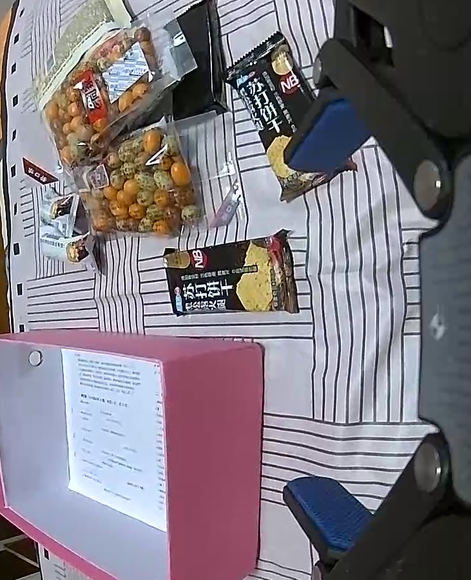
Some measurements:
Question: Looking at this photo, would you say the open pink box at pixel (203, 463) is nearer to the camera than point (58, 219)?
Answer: Yes

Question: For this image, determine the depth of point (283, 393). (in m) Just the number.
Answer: 0.366

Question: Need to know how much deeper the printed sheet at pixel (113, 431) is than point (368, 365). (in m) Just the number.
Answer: 0.167

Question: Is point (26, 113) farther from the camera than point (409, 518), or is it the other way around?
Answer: point (26, 113)

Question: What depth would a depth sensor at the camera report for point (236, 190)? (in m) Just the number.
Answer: 0.389

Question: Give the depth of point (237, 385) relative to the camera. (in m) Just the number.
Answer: 0.347

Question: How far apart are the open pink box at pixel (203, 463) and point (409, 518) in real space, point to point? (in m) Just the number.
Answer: 0.269

